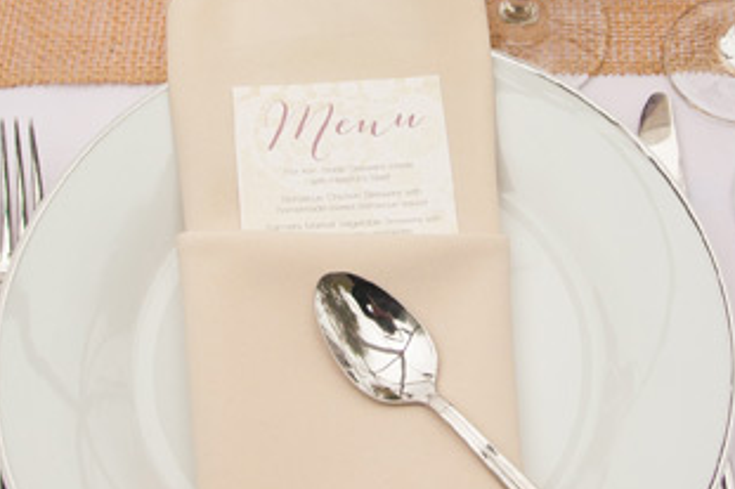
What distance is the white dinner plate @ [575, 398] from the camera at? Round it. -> Maybe 0.63 m.
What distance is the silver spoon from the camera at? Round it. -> Maybe 0.61 m.
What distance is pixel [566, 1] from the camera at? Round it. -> Maybe 0.77 m.
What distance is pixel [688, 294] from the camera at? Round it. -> Maybe 0.64 m.
